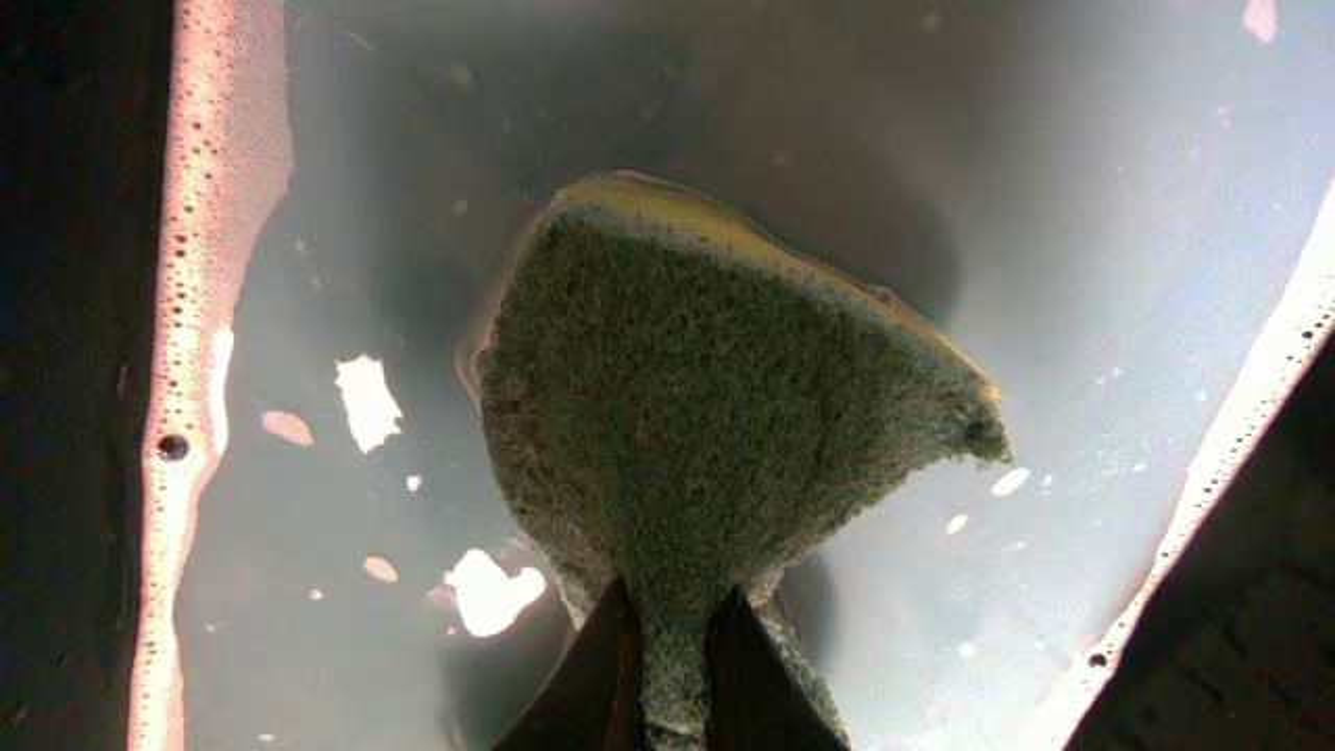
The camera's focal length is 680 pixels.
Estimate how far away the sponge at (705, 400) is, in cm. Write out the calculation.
Physical span: about 5.4 cm
Endpoints: (544, 553), (840, 274)
Span in the image = sqrt((840 - 544)^2 + (553 - 274)^2) = 407 px
Distance = focal length * physical span / span in the image = 680 * 5.4 / 407 = 9.0 cm
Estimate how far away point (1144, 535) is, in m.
0.129
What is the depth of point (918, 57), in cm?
9.2
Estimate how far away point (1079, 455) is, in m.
0.121
